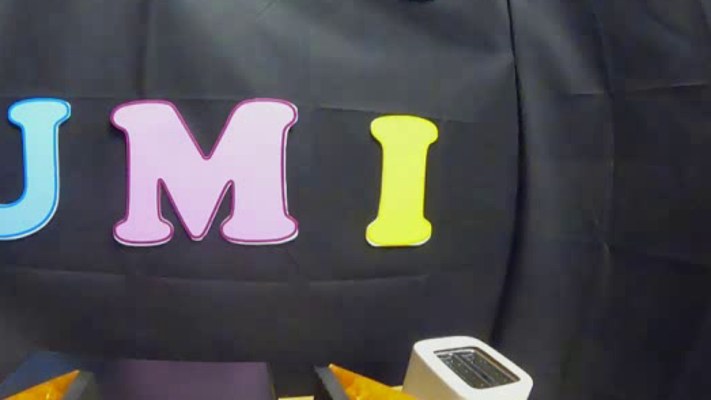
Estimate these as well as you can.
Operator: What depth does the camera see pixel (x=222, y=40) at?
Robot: ~82 cm
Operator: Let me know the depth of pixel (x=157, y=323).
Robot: ~77 cm
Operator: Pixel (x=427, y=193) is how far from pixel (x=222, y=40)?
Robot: ~57 cm
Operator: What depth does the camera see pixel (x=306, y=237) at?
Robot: ~88 cm
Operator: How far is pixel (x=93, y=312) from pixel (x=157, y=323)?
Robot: ~13 cm
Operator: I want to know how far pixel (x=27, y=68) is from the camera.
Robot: ~67 cm
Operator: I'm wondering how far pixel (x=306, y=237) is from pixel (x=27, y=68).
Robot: ~70 cm
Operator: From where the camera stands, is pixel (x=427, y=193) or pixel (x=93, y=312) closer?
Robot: pixel (x=93, y=312)
